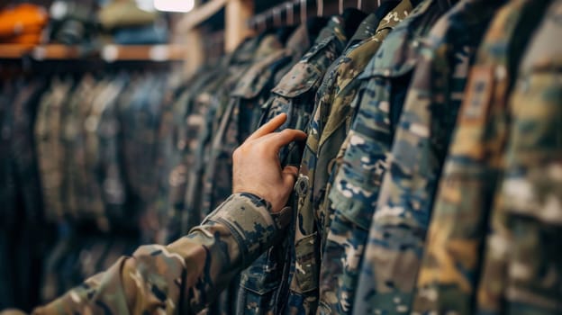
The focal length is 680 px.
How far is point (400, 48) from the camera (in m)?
0.96
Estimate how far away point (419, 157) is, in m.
0.91
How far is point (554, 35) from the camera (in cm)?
82.1
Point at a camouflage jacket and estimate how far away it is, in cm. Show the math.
Position in the image: (238, 119)
Opposite edges: (203, 211), (270, 34)
Apparent span = √((270 - 203)² + (211 - 34)²) = 189 px
Actual span ≈ 38.6 cm
Depth = focal length × actual span / apparent span = 680 × 38.6 / 189 = 138.9 cm
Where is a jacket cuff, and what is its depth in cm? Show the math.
Position in the image: (250, 223)
Opposite edges: (217, 207), (280, 238)
Apparent span = √((280 - 217)² + (238 - 207)²) = 70 px
Actual span ≈ 11.2 cm
Depth = focal length × actual span / apparent span = 680 × 11.2 / 70 = 108.8 cm
